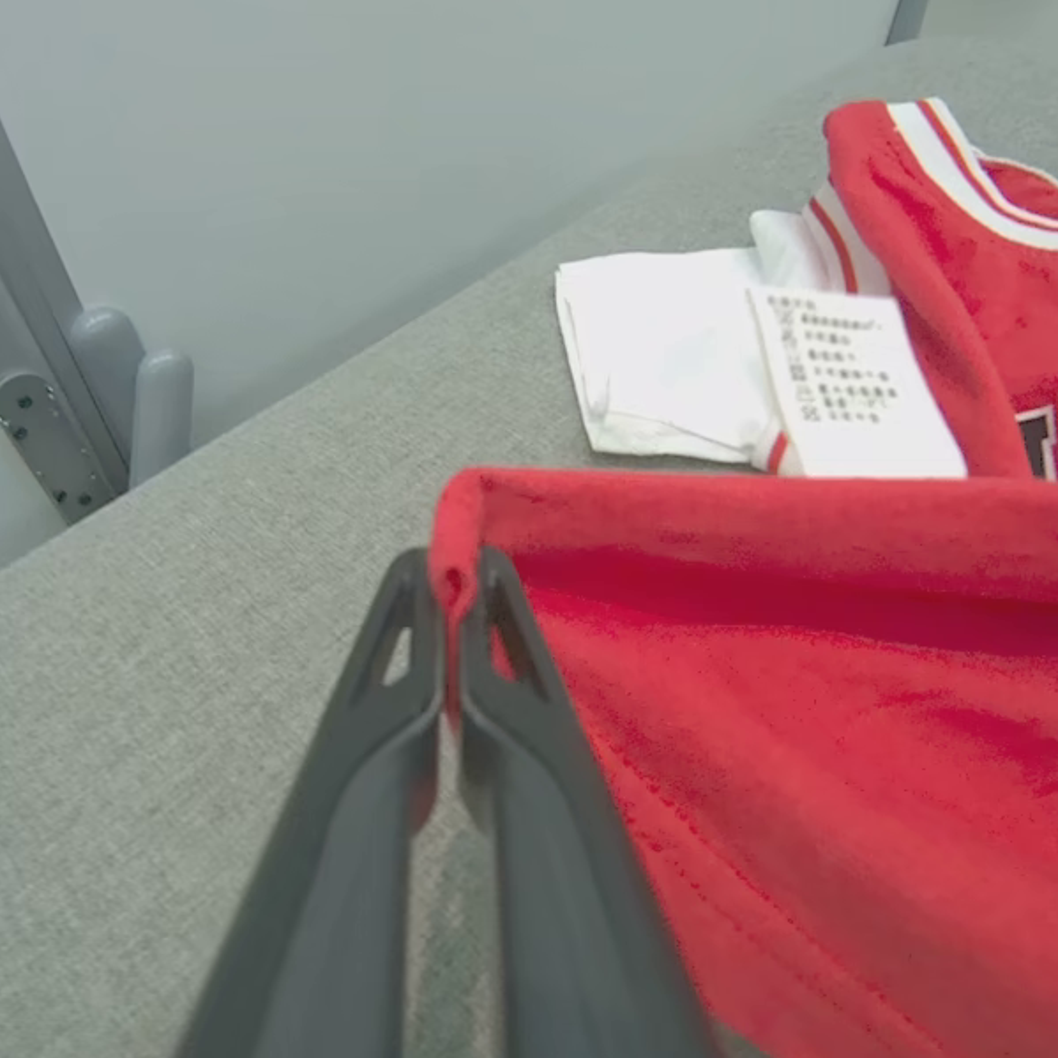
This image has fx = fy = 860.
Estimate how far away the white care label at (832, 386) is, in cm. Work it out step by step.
Physical span ≈ 4.3 cm
Opposite edges: (776, 397), (918, 371)
Span in the image = √((918 - 776)² + (397 - 371)²) = 144 px
Distance = focal length × physical span / span in the image = 860 × 4.3 / 144 = 25.7 cm
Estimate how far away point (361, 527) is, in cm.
25.5
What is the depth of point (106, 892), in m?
0.190
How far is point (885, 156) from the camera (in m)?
0.285
